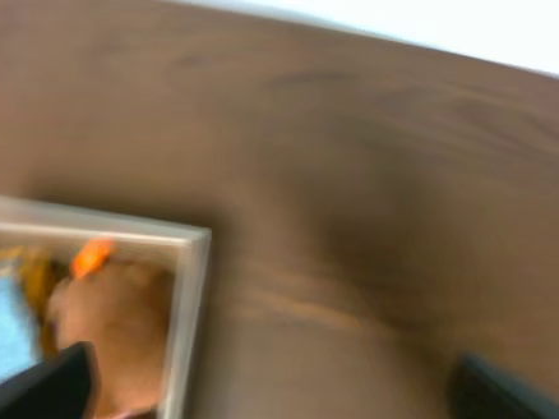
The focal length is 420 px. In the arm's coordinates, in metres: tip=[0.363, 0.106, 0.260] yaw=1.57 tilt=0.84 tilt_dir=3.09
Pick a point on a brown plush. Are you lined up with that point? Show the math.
Brown plush: pixel (110, 307)
Going straight down, the gripper lands at: (252, 399)
Offset right in the picture ≈ -0.101 m
Offset up in the picture ≈ 0.057 m
Picture right, in the arm's axes = (cos(yaw), sin(yaw)) = (cos(1.57), sin(1.57)) = (0.001, 1.000)
Picture up, in the arm's axes = (-sin(yaw), cos(yaw)) = (-1.000, 0.001)
Move = offset right * picture right + offset up * picture up = -0.101 * (0.001, 1.000) + 0.057 * (-1.000, 0.001) = (-0.057, -0.101) m
Target = tip + move = (0.363, 0.106) + (-0.057, -0.101) = (0.306, 0.005) m
Distance to move = sqrt((-0.057)^2 + (-0.101)^2) = 0.116 m
Lined up (within 0.02 m)? 0.116 >= 0.02, so no
